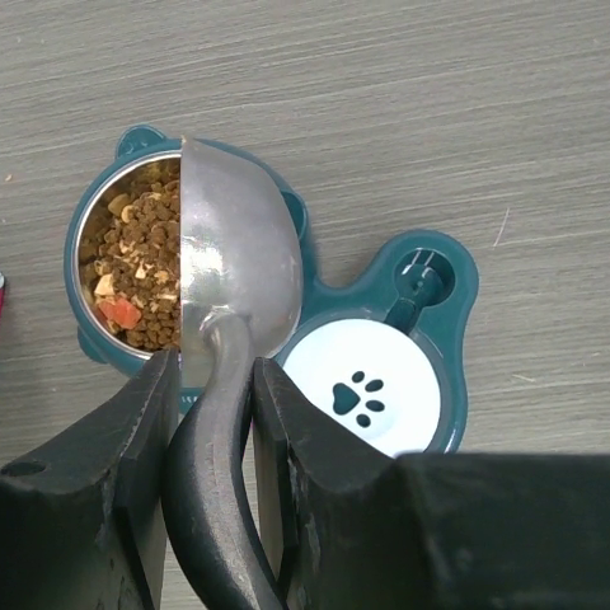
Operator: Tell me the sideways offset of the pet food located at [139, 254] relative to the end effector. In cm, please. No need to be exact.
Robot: 4 cm left
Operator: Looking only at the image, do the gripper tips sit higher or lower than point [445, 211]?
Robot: lower
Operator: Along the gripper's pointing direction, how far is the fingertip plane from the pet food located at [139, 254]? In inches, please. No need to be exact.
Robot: 5 in
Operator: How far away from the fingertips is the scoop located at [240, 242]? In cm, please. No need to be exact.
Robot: 4 cm
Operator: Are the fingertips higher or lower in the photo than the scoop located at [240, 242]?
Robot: lower
